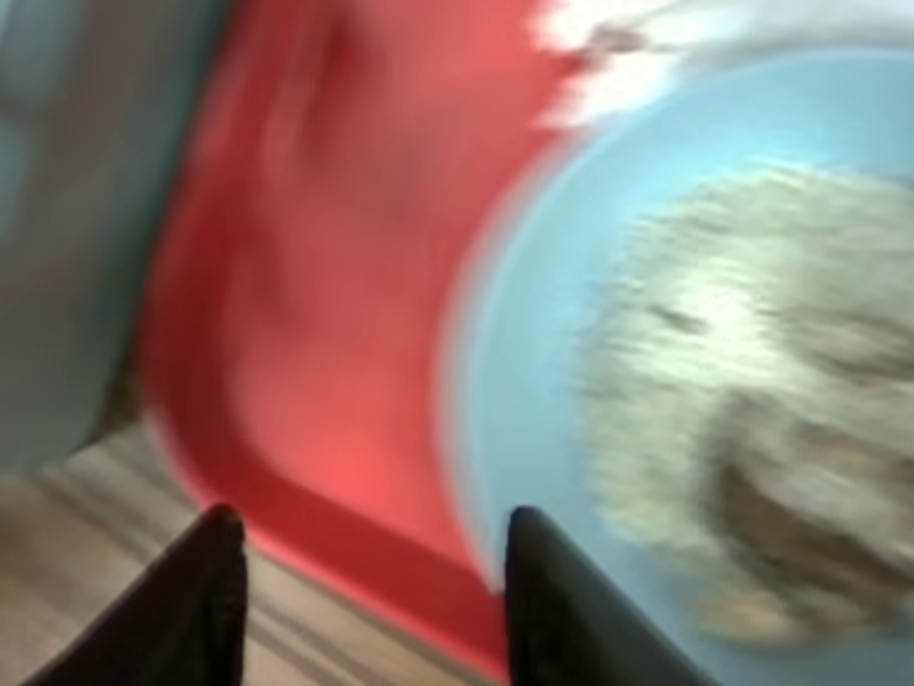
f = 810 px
vertical offset of the pale blue bowl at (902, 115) from the tool axis in the gripper frame in m?
=> Up by 0.032 m
Check: the pale blue bowl lies to the left of the end effector? (Y/N)
=> N
how much further does the gripper need to advance to be level with the pale blue bowl
Give it in m.
=> Around 0.074 m
